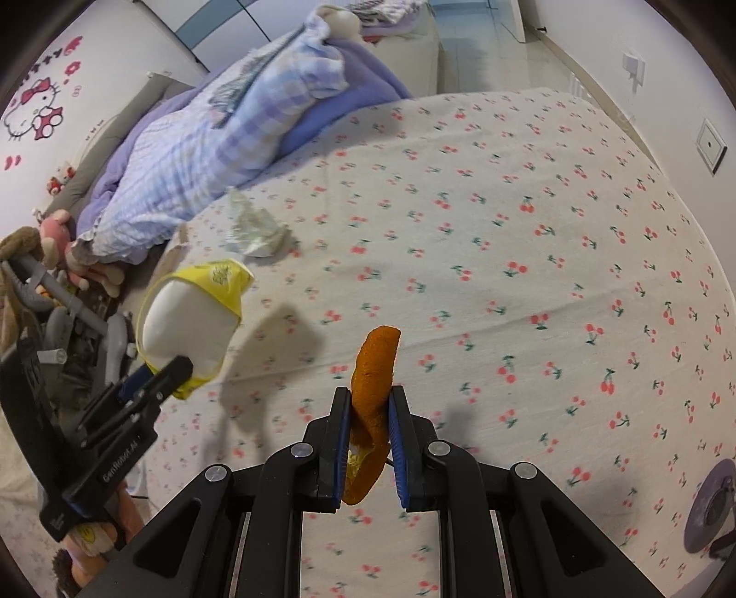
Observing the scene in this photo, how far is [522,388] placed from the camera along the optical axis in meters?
0.164

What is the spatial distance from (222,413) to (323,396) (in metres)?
0.120

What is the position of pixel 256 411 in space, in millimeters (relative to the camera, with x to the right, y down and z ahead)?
(-101, 77, 229)

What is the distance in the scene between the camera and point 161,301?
0.517 feet

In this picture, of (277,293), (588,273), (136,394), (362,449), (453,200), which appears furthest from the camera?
(277,293)

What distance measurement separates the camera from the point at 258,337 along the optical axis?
256mm

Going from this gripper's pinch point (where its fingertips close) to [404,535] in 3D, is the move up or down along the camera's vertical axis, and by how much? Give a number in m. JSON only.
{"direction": "down", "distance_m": 0.108}

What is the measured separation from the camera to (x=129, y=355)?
0.926 meters

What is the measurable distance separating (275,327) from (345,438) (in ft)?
0.618

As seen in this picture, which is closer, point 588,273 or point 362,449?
point 362,449

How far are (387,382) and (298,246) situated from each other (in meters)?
0.208

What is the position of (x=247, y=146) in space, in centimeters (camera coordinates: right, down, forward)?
(-16.4, -23.6, 29.9)

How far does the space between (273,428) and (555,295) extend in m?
0.245

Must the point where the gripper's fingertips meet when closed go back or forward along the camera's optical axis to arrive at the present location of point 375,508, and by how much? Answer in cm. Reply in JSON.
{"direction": "forward", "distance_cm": 3.8}

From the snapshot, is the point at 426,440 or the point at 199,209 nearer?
the point at 426,440

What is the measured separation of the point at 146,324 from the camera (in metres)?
0.158

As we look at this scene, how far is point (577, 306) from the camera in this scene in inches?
6.43

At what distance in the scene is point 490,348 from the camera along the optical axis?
18.1 cm

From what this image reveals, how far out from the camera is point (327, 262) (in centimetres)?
25.1

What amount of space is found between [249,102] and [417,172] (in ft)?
0.765

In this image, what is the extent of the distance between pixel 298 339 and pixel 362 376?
14.0 centimetres

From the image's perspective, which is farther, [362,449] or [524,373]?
[524,373]

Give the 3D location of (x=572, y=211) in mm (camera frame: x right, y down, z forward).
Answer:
(174, -97, 184)

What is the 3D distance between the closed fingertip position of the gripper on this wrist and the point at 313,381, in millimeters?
101

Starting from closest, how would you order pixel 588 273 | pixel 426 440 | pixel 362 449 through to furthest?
pixel 426 440 < pixel 362 449 < pixel 588 273

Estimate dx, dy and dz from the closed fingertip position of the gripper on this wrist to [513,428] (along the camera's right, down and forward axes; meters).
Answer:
(0.091, 0.031, 0.029)

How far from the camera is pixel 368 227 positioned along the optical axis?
249 mm
